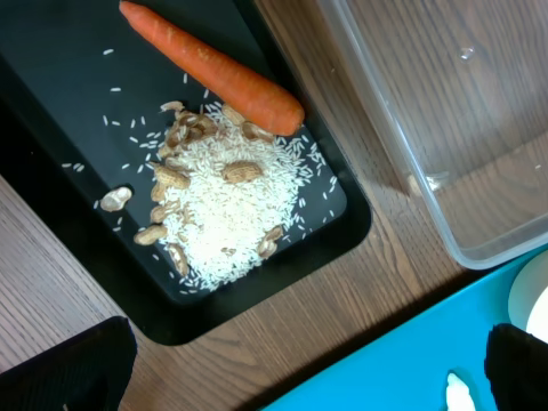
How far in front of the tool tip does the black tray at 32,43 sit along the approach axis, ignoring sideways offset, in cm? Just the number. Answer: 19.2
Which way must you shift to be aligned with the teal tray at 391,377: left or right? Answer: right
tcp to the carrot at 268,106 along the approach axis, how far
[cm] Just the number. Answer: 17.1
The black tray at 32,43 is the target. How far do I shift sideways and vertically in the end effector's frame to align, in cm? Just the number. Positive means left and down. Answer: 18.3, -6.2
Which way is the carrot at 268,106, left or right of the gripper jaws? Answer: left
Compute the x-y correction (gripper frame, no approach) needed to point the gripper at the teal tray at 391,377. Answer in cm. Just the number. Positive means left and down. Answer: -7.4, 22.3
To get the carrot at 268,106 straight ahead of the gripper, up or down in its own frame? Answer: up
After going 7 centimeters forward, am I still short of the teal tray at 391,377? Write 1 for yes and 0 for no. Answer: 1
